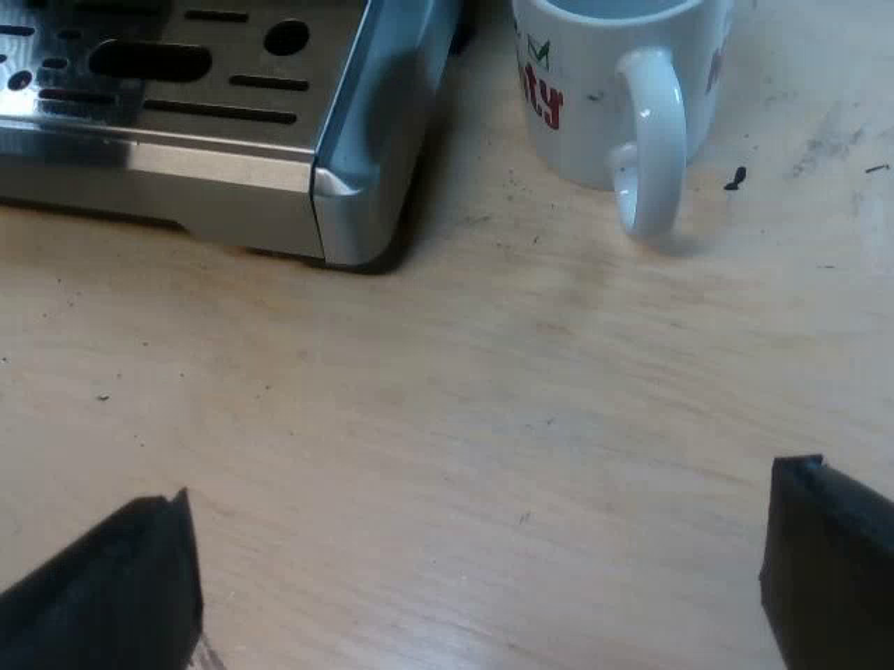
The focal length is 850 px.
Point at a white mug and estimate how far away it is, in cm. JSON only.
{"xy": [619, 76], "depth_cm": 29.7}
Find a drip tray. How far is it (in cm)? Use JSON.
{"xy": [253, 124], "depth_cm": 33.3}
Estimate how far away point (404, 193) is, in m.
0.35
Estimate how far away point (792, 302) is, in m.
0.33
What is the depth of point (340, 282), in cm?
36.6
